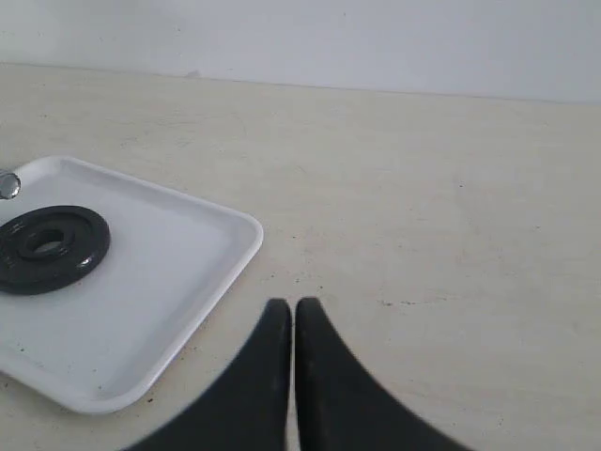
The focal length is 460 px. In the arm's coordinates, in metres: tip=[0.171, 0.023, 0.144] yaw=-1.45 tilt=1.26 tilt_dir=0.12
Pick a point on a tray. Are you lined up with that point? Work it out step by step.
Tray: pixel (161, 311)
Spot straight below the gripper: below the image
Error right in the image ≈ -0.095 m
Error up in the image ≈ 0.141 m
Image right, in the arm's axes = (cos(yaw), sin(yaw)) = (cos(-1.45), sin(-1.45)) = (0.121, -0.993)
Image up, in the arm's axes = (-sin(yaw), cos(yaw)) = (0.993, 0.121)
Move = error right * image right + error up * image up = -0.095 * (0.121, -0.993) + 0.141 * (0.993, 0.121) = (0.129, 0.111) m
Target = tip + move = (0.171, 0.023) + (0.129, 0.111) = (0.300, 0.134) m
Length of the move = sqrt(0.129^2 + 0.111^2) = 0.170 m
Lined up (within 0.02 m)? 0.170 >= 0.02, so no
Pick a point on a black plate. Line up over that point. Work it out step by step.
Black plate: pixel (49, 247)
Spot straight below the gripper: below the image
Error right in the image ≈ -0.195 m
Error up in the image ≈ 0.199 m
Image right, in the arm's axes = (cos(yaw), sin(yaw)) = (cos(-1.45), sin(-1.45)) = (0.121, -0.993)
Image up, in the arm's axes = (-sin(yaw), cos(yaw)) = (0.993, 0.121)
Move = error right * image right + error up * image up = -0.195 * (0.121, -0.993) + 0.199 * (0.993, 0.121) = (0.174, 0.218) m
Target = tip + move = (0.171, 0.023) + (0.174, 0.218) = (0.345, 0.241) m
Length of the move = sqrt(0.174^2 + 0.218^2) = 0.279 m
Lined up already (within 0.02 m)? 0.279 >= 0.02, so no
